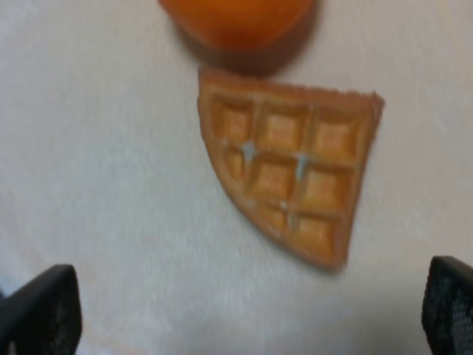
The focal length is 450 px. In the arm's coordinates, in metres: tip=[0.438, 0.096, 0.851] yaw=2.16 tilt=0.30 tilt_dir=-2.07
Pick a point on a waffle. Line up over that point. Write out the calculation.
Waffle: at (292, 181)
Spot straight below the gripper: (263, 222)
Error right in the picture ~ 0.012 m
Error up in the picture ~ 0.018 m
Picture right, in the arm's axes = (cos(yaw), sin(yaw)) = (cos(2.16), sin(2.16)) = (-0.556, 0.831)
Picture up, in the arm's axes = (-sin(yaw), cos(yaw)) = (-0.831, -0.556)
Move = error right * picture right + error up * picture up = 0.012 * (-0.556, 0.831) + 0.018 * (-0.831, -0.556) = (-0.022, 0.000) m
Target = tip + move = (0.438, 0.096) + (-0.022, 0.000) = (0.416, 0.096) m
Distance to move = sqrt((-0.022)**2 + 0.000**2) = 0.022 m
Lined up to begin with (within 0.02 m)? 0.022 >= 0.02, so no
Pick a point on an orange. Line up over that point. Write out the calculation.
Orange: at (236, 15)
Spot straight below the gripper: (263, 222)
Error right in the picture ~ -0.010 m
Error up in the picture ~ 0.084 m
Picture right, in the arm's axes = (cos(yaw), sin(yaw)) = (cos(2.16), sin(2.16)) = (-0.556, 0.831)
Picture up, in the arm's axes = (-sin(yaw), cos(yaw)) = (-0.831, -0.556)
Move = error right * picture right + error up * picture up = -0.010 * (-0.556, 0.831) + 0.084 * (-0.831, -0.556) = (-0.064, -0.055) m
Target = tip + move = (0.438, 0.096) + (-0.064, -0.055) = (0.374, 0.041) m
Distance to move = sqrt((-0.064)**2 + (-0.055)**2) = 0.084 m
Lined up to begin with (within 0.02 m)? 0.084 >= 0.02, so no
